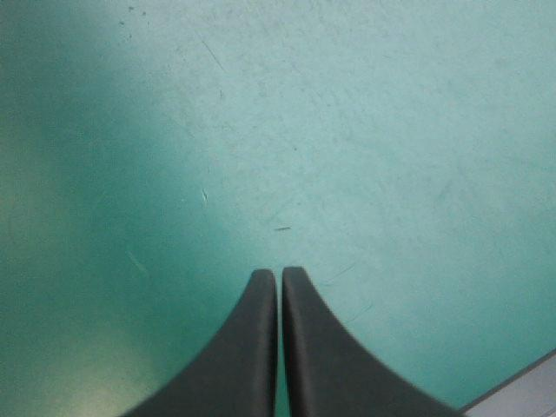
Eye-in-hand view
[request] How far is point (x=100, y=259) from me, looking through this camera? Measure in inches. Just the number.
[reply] 9.6
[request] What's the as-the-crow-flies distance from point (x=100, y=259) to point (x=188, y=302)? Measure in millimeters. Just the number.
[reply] 57
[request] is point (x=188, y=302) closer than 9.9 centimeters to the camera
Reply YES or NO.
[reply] NO.
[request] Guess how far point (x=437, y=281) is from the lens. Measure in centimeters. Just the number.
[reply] 23.9
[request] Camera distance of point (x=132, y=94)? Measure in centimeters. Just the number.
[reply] 27.5
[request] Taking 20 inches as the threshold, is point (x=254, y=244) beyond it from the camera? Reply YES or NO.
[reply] NO.
